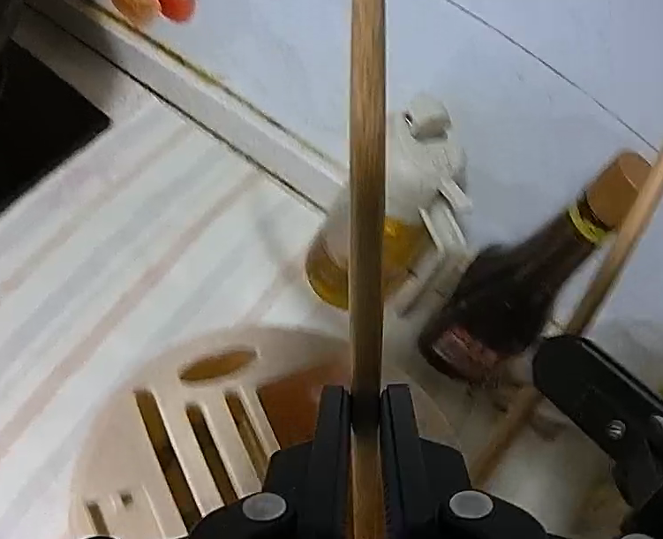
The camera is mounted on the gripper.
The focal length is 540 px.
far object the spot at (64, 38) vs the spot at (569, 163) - the spot at (64, 38)
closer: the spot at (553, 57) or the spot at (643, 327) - the spot at (553, 57)
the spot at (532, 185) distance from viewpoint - 14.4 inches
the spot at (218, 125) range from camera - 19.5 inches
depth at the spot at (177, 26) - 18.0 inches
